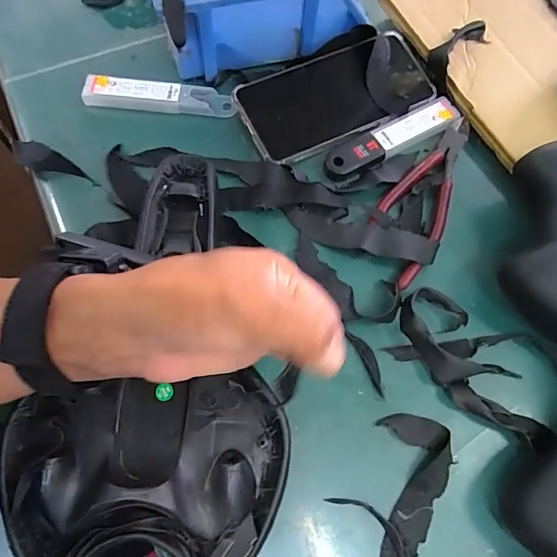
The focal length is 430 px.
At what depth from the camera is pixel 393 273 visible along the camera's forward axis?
32.4cm

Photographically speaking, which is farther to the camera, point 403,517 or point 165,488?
point 403,517

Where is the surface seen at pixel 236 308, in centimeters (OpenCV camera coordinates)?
(-1.7, 1.2, 17.6)

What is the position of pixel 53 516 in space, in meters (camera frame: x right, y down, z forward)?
(-0.116, 0.123, 0.223)

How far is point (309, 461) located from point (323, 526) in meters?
0.037

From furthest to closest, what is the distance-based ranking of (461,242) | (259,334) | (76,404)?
1. (461,242)
2. (76,404)
3. (259,334)

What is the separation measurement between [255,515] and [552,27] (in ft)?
1.595

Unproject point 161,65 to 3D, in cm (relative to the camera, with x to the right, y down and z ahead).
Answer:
(-10.4, -19.0, 38.6)

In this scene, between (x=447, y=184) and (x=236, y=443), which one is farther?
(x=447, y=184)

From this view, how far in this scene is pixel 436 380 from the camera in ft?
0.952

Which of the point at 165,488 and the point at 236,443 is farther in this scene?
the point at 236,443

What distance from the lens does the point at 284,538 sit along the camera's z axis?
259mm

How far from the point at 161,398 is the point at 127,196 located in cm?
16.5

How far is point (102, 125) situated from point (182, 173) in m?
0.116

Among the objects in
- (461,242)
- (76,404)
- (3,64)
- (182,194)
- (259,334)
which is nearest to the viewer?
(259,334)

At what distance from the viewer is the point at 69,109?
376 millimetres

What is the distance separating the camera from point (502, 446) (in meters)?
0.281

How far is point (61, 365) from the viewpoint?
20.2 cm

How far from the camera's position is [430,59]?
380mm

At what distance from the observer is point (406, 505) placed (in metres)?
0.266

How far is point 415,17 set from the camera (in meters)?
0.393

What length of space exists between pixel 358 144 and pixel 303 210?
7.5 centimetres

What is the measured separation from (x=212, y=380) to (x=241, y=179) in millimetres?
167
